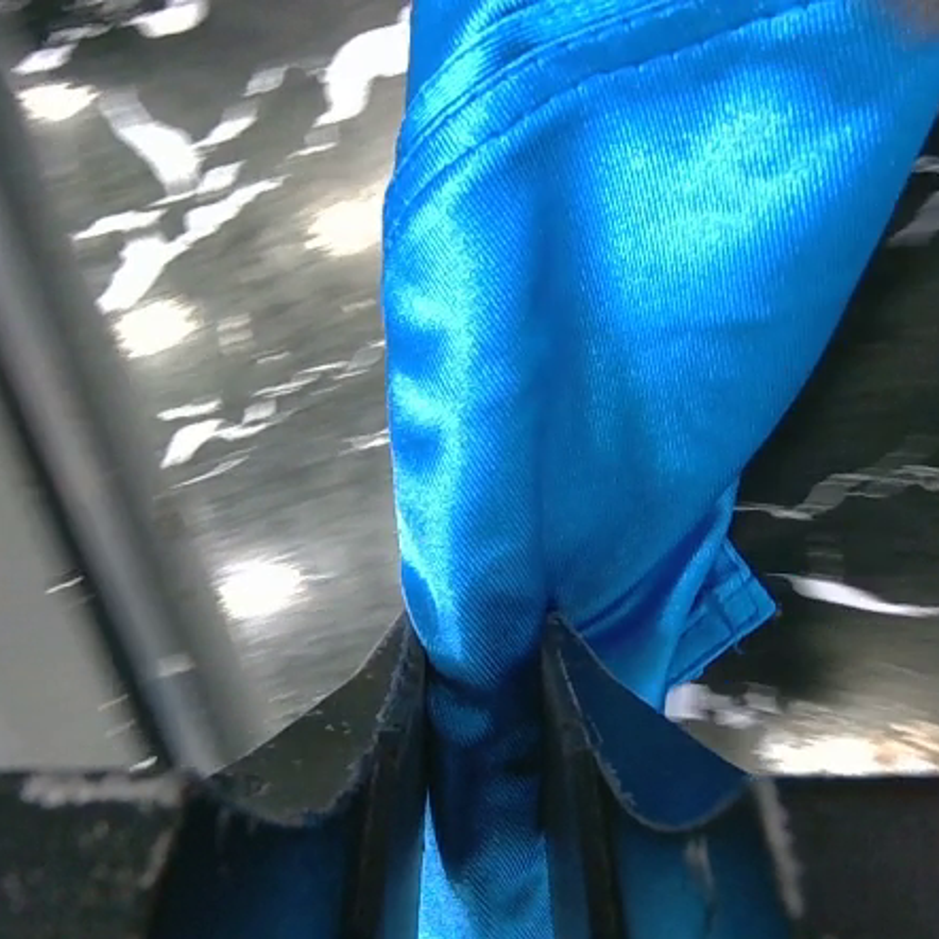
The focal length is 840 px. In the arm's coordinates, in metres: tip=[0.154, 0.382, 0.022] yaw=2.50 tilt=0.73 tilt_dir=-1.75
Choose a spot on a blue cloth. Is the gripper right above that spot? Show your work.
Blue cloth: at (644, 192)
Where the gripper would land: (506, 609)
Offset right in the image ~ 0.030 m
Offset up in the image ~ 0.069 m
Image right, in the arm's axes = (cos(yaw), sin(yaw)) = (cos(2.50), sin(2.50)) = (-0.801, 0.598)
Image up, in the arm's axes = (-sin(yaw), cos(yaw)) = (-0.598, -0.801)
Move = offset right * image right + offset up * image up = 0.030 * (-0.801, 0.598) + 0.069 * (-0.598, -0.801) = (-0.065, -0.037) m
Target = tip + move = (0.154, 0.382) + (-0.065, -0.037) = (0.089, 0.345) m
Length of the move = sqrt((-0.065)**2 + (-0.037)**2) = 0.075 m
Lined up (within 0.02 m)? 0.075 >= 0.02, so no
